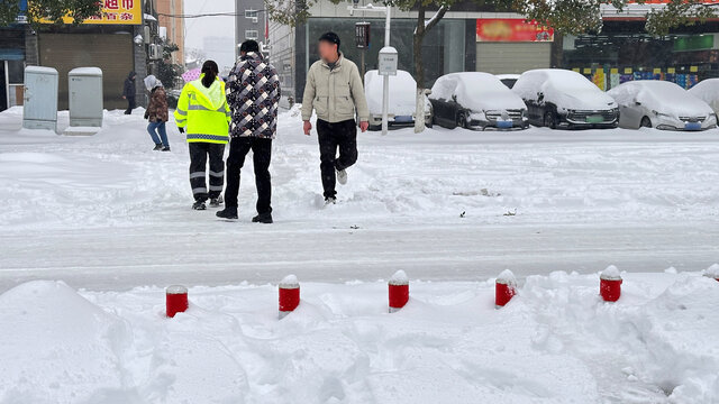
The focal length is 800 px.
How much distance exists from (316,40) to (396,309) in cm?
3372

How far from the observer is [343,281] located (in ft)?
18.5

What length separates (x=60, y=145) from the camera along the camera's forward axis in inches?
671

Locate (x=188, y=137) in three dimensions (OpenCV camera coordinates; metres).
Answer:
(-1.87, -0.71, 8.80)

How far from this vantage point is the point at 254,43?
7.84m

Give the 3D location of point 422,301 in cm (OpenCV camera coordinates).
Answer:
(38, 60, 486)

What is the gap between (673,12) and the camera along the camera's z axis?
23.5 m

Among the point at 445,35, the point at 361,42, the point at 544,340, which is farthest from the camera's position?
the point at 445,35

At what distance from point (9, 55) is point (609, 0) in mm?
22865

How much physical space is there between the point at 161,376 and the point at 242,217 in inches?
192

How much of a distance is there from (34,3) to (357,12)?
19.3 m

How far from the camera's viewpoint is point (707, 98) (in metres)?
23.4

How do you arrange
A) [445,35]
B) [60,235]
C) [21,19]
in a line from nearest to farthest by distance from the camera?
[60,235]
[21,19]
[445,35]

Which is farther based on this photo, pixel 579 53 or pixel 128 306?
pixel 579 53

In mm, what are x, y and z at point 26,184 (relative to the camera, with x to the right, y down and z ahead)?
(-3888, -203, 9383)

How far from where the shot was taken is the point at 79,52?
106ft

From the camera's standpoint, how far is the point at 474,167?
519 inches

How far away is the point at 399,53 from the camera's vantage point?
37594mm

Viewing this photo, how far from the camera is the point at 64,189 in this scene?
30.7ft

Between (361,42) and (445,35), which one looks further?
(445,35)

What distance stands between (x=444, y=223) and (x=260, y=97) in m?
2.17

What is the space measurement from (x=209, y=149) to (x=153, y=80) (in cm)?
703

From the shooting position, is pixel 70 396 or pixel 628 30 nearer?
pixel 70 396
